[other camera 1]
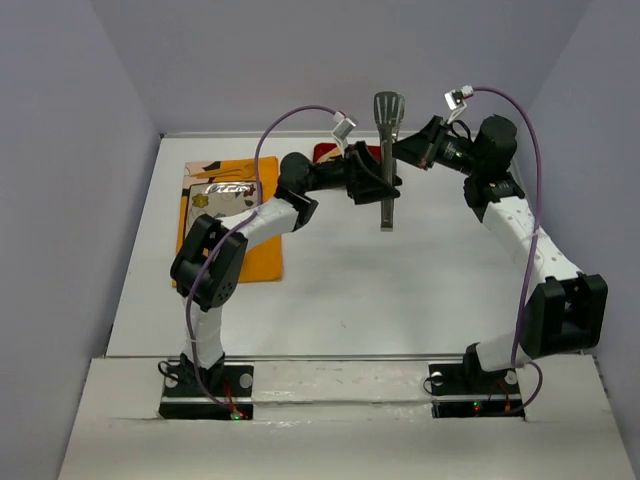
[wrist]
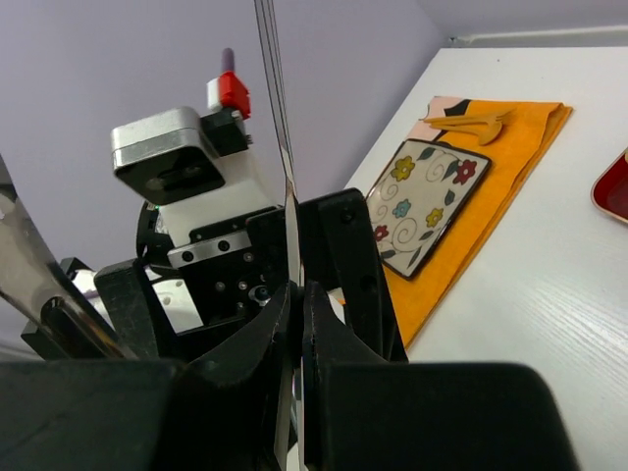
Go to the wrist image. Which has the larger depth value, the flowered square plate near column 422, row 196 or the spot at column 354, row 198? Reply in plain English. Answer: I'd go with the flowered square plate near column 422, row 196.
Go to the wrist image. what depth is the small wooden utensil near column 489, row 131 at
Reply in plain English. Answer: Roughly 57 centimeters from the viewpoint.
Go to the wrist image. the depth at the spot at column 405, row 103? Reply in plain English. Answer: About 80 centimeters from the camera.
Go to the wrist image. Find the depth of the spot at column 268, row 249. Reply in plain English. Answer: It's about 20 centimeters away.
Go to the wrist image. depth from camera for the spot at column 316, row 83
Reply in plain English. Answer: I'd estimate 77 centimeters.
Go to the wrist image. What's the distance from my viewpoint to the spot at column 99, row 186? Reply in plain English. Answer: About 73 centimeters.
